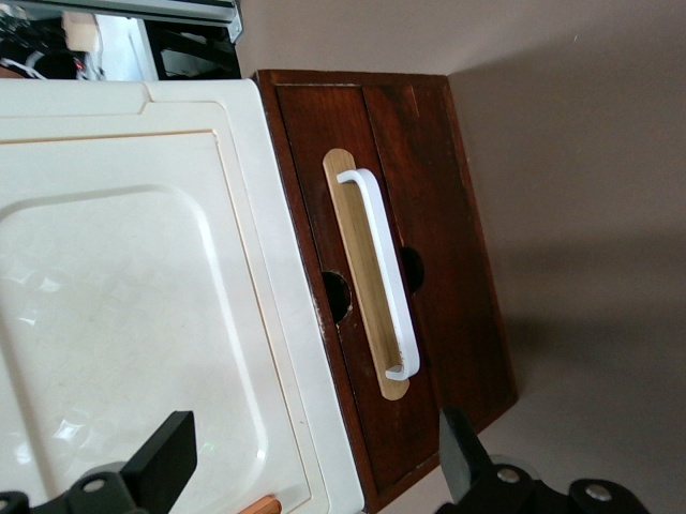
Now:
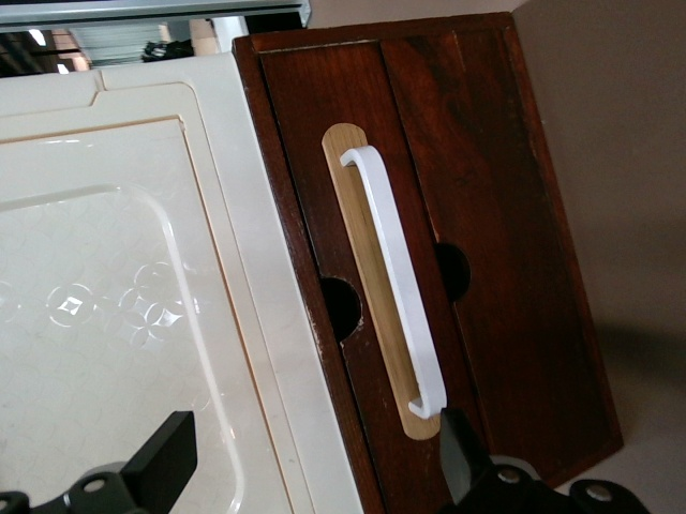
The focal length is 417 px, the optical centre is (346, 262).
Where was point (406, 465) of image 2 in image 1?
[382, 421]
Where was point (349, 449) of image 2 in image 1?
[344, 410]
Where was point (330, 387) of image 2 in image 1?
[330, 360]
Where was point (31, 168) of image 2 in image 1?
[86, 165]
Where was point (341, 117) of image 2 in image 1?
[336, 143]
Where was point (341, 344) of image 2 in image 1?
[337, 325]
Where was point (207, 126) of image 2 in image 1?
[235, 141]
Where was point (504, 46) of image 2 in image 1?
[443, 101]
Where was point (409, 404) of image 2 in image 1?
[386, 372]
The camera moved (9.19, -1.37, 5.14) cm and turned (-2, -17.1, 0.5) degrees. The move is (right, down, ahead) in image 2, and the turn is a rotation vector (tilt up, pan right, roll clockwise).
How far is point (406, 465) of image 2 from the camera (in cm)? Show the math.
Match in image 1: (382, 421)
Lens distortion: small
Corrected for the turn = (382, 421) rotated by (2, 17.1, -0.5) degrees = (515, 415)
Disparity in x = 515 - 406 = 109 px
Pixels from centre = 515 - 346 = 169 px
Depth = (focal length * move right - pixels from centre * move ahead) / disparity = (417 * 9.19 - 169 * 5.14) / 109 = (3832.23 - 868.66) / 109 = 2963.57 / 109 = 27.2 cm
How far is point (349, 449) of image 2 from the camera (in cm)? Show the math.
Match in image 1: (344, 410)
Lens distortion: small
Corrected for the turn = (344, 410) rotated by (2, 17.1, -0.5) degrees = (473, 399)
Disparity in x = 473 - 349 = 124 px
Pixels from centre = 473 - 346 = 127 px
Depth = (focal length * move right - pixels from centre * move ahead) / disparity = (417 * 9.19 - 127 * 5.14) / 124 = (3832.23 - 652.78) / 124 = 3179.45 / 124 = 25.6 cm
